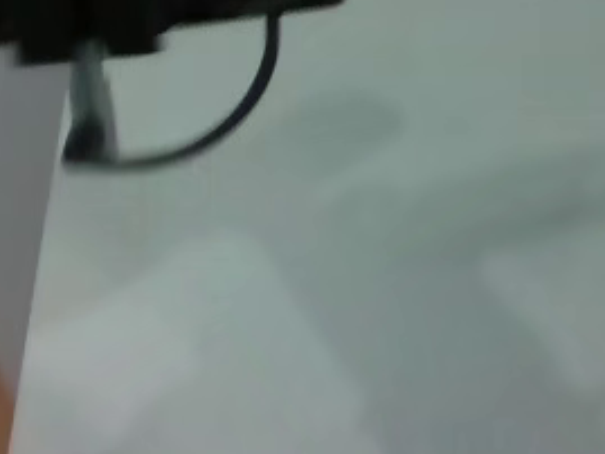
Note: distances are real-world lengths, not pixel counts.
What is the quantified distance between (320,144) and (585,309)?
156mm

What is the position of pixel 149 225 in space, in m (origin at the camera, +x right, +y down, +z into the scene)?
(-0.062, -0.001, 0.560)

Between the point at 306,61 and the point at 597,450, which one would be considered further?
the point at 306,61

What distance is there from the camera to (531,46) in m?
0.601

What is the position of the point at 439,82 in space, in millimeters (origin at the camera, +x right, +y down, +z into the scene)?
(60, -64, 594)

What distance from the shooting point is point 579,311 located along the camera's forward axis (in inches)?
18.47

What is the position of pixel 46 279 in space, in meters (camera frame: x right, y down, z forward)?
(-0.100, 0.020, 0.547)

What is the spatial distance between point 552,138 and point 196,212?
0.148 metres

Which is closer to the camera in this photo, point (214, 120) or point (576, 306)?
point (576, 306)

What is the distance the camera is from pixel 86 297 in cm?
53.4

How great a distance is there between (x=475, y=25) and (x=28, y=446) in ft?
0.921

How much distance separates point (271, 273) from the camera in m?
0.521

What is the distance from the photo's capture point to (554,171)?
0.528 metres

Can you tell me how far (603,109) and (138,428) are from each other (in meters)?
0.228

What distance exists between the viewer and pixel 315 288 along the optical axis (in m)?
0.508

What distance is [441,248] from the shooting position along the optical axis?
0.509 m

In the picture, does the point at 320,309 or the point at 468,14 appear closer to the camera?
the point at 320,309

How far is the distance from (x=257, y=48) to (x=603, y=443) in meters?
0.299

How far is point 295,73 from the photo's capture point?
2.057 feet

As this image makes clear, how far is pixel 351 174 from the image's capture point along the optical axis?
1.826ft

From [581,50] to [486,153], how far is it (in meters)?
0.080
